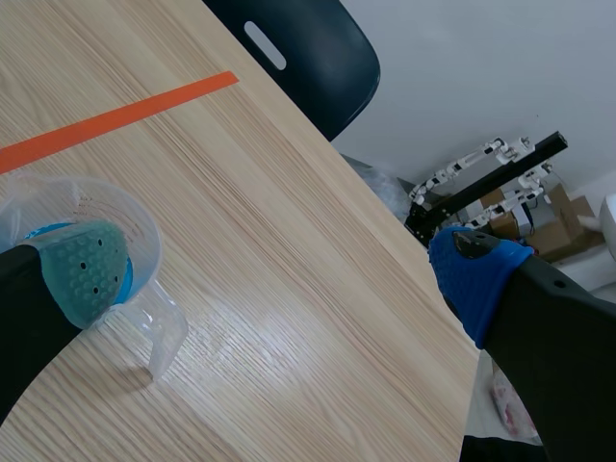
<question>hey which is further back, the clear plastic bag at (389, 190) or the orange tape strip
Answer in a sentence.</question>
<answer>When the clear plastic bag at (389, 190) and the orange tape strip are compared by camera distance, the farther is the clear plastic bag.</answer>
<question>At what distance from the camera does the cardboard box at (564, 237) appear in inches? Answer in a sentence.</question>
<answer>The distance from the camera to the cardboard box at (564, 237) comes out to 74.6 inches.</answer>
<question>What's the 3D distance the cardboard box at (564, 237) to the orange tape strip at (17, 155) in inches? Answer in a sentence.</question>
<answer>From the cardboard box at (564, 237) to the orange tape strip at (17, 155) it is 86.7 inches.</answer>
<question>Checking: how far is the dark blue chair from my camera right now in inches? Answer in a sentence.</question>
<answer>In this image, the depth of the dark blue chair is roughly 25.2 inches.</answer>
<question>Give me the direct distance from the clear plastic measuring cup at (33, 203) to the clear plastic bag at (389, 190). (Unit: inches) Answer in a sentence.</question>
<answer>The distance separating the clear plastic measuring cup at (33, 203) and the clear plastic bag at (389, 190) is roughly 66.4 inches.</answer>
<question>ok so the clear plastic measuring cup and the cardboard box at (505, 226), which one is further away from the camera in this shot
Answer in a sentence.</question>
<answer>Of the clear plastic measuring cup and the cardboard box at (505, 226), the more distant from the viewpoint is the cardboard box.</answer>
